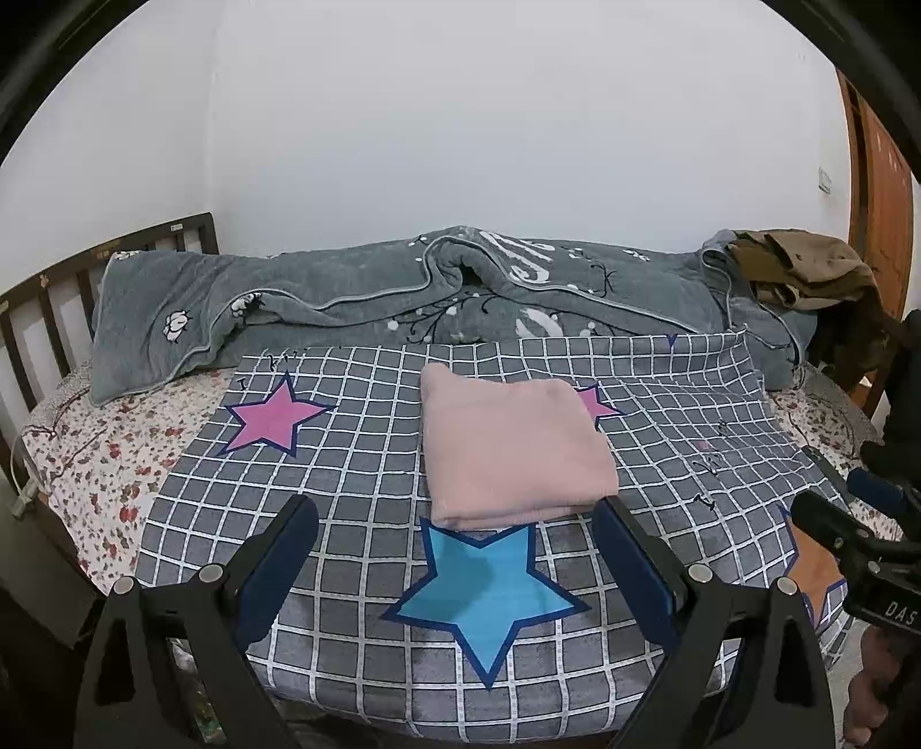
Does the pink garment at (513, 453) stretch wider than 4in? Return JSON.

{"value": true}

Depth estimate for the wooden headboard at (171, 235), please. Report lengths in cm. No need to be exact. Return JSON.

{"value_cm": 72}

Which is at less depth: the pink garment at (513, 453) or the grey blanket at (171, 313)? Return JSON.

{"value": "pink garment"}

